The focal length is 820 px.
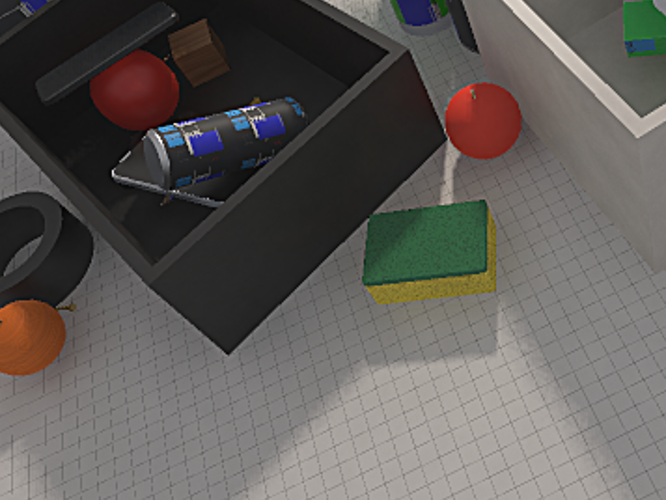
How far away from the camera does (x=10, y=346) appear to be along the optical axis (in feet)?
2.39

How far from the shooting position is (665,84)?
67.2 cm

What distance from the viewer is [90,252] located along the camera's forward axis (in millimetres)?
819

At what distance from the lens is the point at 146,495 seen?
0.67 metres

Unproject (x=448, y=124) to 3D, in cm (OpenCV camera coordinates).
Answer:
(9.6, -10.5, 68.2)

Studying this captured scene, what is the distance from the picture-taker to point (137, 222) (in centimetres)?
81.9

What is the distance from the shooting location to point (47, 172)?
0.72 metres

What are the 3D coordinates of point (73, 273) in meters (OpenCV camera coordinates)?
(-0.226, 0.017, 0.801)

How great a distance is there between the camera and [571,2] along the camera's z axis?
0.71 metres

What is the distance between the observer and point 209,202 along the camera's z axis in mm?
756

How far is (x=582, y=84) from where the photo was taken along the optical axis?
50.0 cm
